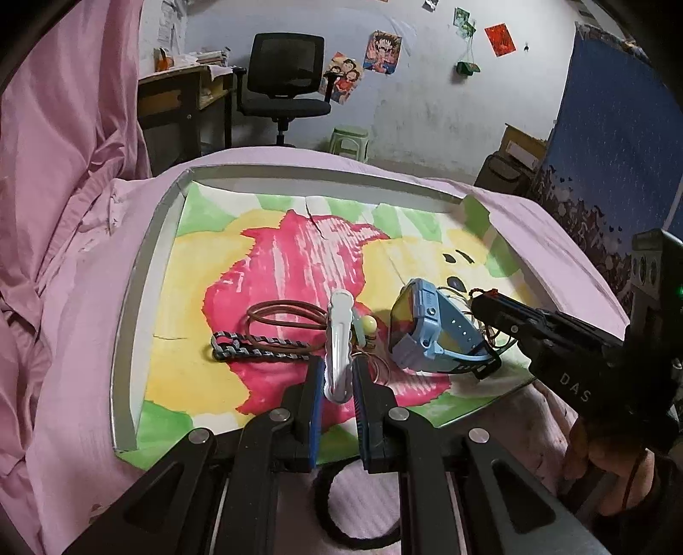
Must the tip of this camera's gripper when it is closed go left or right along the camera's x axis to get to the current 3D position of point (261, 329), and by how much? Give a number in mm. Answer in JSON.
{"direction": "left", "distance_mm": 45}

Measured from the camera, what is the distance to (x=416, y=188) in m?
0.299

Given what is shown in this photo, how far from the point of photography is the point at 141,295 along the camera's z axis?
120 millimetres

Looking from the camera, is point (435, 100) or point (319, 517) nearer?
point (319, 517)

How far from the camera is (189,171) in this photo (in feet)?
0.649

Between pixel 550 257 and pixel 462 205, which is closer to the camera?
pixel 462 205

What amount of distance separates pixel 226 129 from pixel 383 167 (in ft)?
4.229

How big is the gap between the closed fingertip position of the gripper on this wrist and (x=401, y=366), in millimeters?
40

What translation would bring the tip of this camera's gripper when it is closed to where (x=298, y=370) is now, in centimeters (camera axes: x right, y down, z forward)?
(-2.1, 0.5, 0.8)

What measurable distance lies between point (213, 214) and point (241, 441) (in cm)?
20.0

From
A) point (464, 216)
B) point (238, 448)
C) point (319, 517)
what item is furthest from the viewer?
point (464, 216)

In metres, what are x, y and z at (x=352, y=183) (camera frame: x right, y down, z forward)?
(0.017, -0.127, 0.274)

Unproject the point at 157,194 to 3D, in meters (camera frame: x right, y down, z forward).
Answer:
(-0.221, -0.127, 0.250)

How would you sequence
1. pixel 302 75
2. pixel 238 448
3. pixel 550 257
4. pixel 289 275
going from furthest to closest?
pixel 302 75
pixel 550 257
pixel 289 275
pixel 238 448

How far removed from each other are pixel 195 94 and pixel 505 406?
0.937 m

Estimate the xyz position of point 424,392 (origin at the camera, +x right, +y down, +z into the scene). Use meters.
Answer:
(0.051, 0.056, 0.141)

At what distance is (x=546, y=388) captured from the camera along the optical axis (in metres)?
0.166

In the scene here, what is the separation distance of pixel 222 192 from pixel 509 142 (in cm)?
176.5

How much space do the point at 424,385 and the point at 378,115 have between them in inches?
84.52

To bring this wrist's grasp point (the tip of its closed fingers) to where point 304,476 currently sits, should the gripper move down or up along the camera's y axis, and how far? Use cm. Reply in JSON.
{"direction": "down", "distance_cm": 4.9}

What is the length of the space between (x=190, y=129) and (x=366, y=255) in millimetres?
762

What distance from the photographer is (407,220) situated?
0.931 feet

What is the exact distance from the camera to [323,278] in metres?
0.190

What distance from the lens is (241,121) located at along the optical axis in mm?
1472

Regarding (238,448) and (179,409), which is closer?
(238,448)

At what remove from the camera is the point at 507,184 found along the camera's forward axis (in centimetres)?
111.9

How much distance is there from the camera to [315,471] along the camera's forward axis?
10.5cm
